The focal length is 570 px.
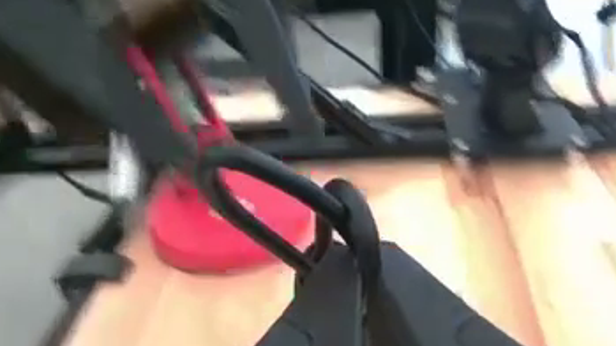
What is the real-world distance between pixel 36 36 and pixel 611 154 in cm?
54.9

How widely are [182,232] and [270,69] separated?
36.7cm

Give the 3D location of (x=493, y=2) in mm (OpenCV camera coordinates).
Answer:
(158, -146, 489)

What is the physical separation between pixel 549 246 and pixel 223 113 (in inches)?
15.86

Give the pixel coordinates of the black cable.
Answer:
[343,218]

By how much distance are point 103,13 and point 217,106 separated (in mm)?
560

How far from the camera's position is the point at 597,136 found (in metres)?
0.555

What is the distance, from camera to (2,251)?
6.441 ft

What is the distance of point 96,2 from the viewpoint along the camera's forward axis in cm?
16.3

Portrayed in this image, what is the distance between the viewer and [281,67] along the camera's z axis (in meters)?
0.130

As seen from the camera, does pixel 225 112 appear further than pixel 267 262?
Yes

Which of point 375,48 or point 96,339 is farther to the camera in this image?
point 375,48

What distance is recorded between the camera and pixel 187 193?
0.507 meters

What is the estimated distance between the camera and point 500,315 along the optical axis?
395mm

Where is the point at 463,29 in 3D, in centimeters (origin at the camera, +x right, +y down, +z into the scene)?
(14.1, -13.1, 52.1)

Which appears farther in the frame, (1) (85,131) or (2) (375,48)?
(2) (375,48)

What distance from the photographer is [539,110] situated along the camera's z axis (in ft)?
1.925

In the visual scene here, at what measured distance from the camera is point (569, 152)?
0.546m
